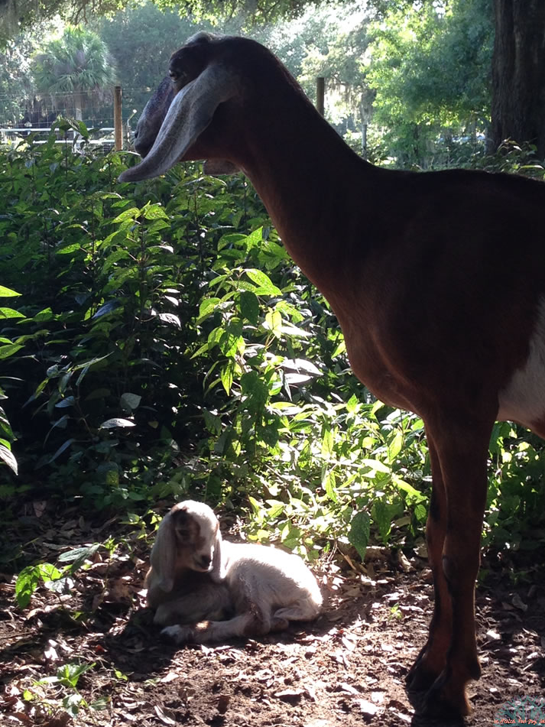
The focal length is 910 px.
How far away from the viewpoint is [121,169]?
705 cm

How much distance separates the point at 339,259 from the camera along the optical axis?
3.31 m

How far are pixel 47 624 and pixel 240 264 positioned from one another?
108 inches

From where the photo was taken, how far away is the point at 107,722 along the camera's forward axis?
119 inches

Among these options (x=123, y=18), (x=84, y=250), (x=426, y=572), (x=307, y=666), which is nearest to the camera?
(x=307, y=666)

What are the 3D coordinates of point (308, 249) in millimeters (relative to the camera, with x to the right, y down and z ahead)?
(133, -422, 3379)

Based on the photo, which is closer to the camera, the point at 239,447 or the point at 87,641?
the point at 87,641

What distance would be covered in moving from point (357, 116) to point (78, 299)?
152 ft

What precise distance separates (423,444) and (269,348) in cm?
123

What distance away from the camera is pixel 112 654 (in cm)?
360

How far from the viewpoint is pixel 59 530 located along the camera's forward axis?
461 cm

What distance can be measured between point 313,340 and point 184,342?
96 centimetres

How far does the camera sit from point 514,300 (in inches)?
119

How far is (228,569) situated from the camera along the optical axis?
4123 millimetres

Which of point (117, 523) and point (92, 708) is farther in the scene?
point (117, 523)

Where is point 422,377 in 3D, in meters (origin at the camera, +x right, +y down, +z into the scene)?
(0.50, 0.05, 3.02)

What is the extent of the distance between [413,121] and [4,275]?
21920mm

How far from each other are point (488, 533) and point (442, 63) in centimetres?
2149

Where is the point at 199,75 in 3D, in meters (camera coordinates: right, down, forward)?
(-0.27, -1.07, 3.39)

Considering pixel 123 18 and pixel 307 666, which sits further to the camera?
pixel 123 18

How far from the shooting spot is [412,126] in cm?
2701

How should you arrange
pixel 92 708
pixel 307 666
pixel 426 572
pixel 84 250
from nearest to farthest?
pixel 92 708, pixel 307 666, pixel 426 572, pixel 84 250

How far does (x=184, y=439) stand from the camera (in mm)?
5567
